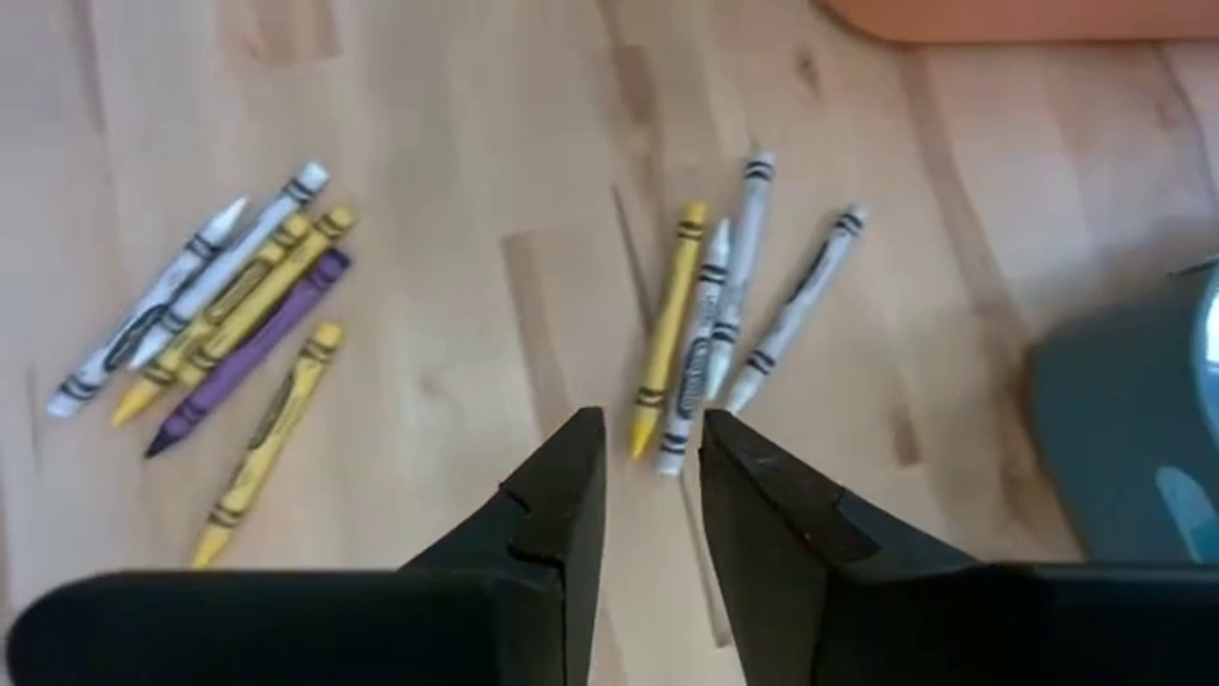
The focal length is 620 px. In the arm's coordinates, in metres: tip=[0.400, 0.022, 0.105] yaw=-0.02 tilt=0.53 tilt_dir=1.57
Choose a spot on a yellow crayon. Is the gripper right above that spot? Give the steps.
Yellow crayon: pixel (650, 401)
Where the gripper would land: (641, 446)
Offset right in the picture ≈ 0.004 m
Offset up in the picture ≈ 0.016 m
Picture right, in the arm's axes = (cos(yaw), sin(yaw)) = (cos(-0.02), sin(-0.02)) = (1.000, -0.020)
Picture up, in the arm's axes = (-sin(yaw), cos(yaw)) = (0.020, 1.000)
Move = offset right × picture right + offset up × picture up = 0.004 × (1.000, -0.020) + 0.016 × (0.020, 1.000) = (0.004, 0.016) m
Goal = tip + move = (0.400, 0.022) + (0.004, 0.016) = (0.404, 0.038) m
Length of the move = √(0.004² + 0.016²) = 0.016 m
Lined up (within 0.02 m)? 0.016 < 0.02, so yes
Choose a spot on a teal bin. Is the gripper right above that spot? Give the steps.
Teal bin: pixel (1124, 370)
Where the gripper would land: (641, 446)
Offset right in the picture ≈ 0.133 m
Offset up in the picture ≈ 0.021 m
Picture right, in the arm's axes = (cos(yaw), sin(yaw)) = (cos(-0.02), sin(-0.02)) = (1.000, -0.020)
Picture up, in the arm's axes = (-sin(yaw), cos(yaw)) = (0.020, 1.000)
Move = offset right × picture right + offset up × picture up = 0.133 × (1.000, -0.020) + 0.021 × (0.020, 1.000) = (0.133, 0.018) m
Goal = tip + move = (0.400, 0.022) + (0.133, 0.018) = (0.533, 0.040) m
Length of the move = √(0.133² + 0.018²) = 0.134 m
Lined up (within 0.02 m)? 0.134 ≥ 0.02, so no
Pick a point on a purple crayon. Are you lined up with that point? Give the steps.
Purple crayon: pixel (225, 378)
Where the gripper would land: (641, 446)
Offset right in the picture ≈ -0.139 m
Offset up in the picture ≈ 0.023 m
Picture right, in the arm's axes = (cos(yaw), sin(yaw)) = (cos(-0.02), sin(-0.02)) = (1.000, -0.020)
Picture up, in the arm's axes = (-sin(yaw), cos(yaw)) = (0.020, 1.000)
Move = offset right × picture right + offset up × picture up = -0.139 × (1.000, -0.020) + 0.023 × (0.020, 1.000) = (-0.139, 0.026) m
Goal = tip + move = (0.400, 0.022) + (-0.139, 0.026) = (0.261, 0.048) m
Length of the move = √((-0.139)² + 0.026²) = 0.141 m
Lined up (within 0.02 m)? 0.141 ≥ 0.02, so no
